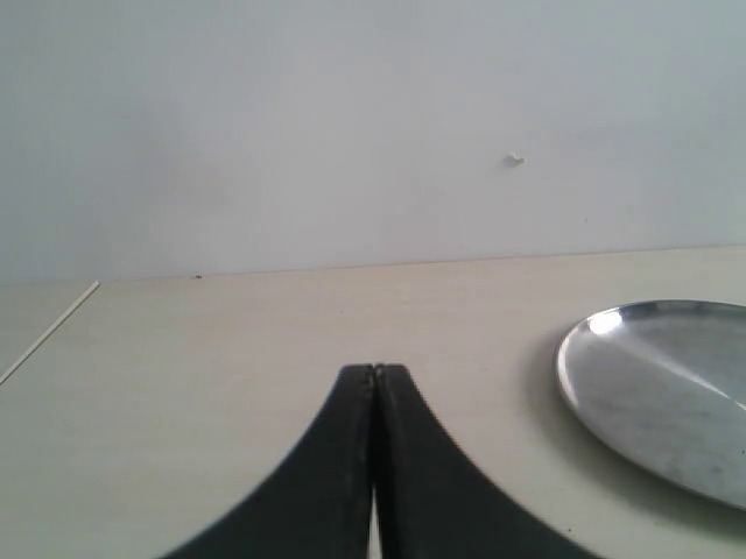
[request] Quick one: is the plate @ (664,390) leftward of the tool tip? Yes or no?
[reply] no
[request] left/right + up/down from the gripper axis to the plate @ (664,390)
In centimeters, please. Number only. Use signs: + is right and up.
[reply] (22.7, -18.6)
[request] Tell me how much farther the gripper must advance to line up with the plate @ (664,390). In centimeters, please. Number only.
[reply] 28.3
